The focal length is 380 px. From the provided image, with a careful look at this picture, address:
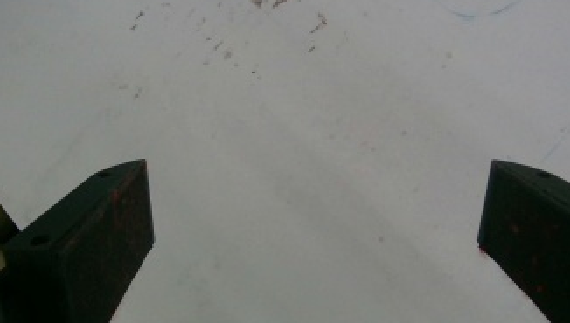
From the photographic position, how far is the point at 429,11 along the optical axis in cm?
23.1

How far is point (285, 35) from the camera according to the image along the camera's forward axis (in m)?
0.234

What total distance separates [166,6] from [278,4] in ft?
0.246

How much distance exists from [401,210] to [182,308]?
0.133m

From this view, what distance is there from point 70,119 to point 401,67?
0.683 feet

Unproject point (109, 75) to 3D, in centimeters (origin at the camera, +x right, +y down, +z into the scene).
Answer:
(-11.4, -5.5, 24.2)

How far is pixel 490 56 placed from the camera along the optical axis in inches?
8.73

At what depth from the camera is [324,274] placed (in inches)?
8.20

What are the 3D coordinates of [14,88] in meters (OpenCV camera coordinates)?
(-0.181, -0.049, 0.250)

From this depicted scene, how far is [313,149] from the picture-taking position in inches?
8.69

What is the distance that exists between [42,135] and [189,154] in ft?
0.327

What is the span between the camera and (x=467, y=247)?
20.4cm

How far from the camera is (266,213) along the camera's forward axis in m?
0.216

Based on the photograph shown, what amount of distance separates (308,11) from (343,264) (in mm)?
153

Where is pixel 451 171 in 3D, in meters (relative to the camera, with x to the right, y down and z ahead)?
(0.093, 0.006, 0.212)

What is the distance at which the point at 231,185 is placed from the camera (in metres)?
0.221

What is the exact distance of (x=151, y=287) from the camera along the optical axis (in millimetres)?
215

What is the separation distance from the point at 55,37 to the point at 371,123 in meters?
0.219
